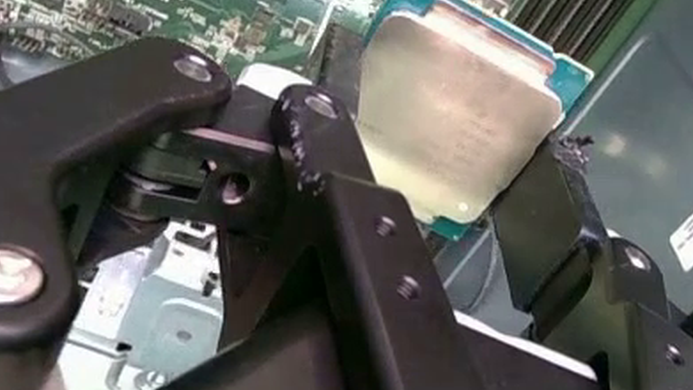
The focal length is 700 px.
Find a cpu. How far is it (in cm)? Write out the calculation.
Location: (461, 107)
Endpoints: (360, 56), (529, 160)
Apparent span = √((529 - 360)² + (160 - 56)²) = 198 px
Physical span ≈ 4.3 cm
Depth = focal length · physical span / apparent span = 700 · 4.3 / 198 = 15.2 cm
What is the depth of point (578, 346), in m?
0.108
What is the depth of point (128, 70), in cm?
9.4
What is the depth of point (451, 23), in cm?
13.7
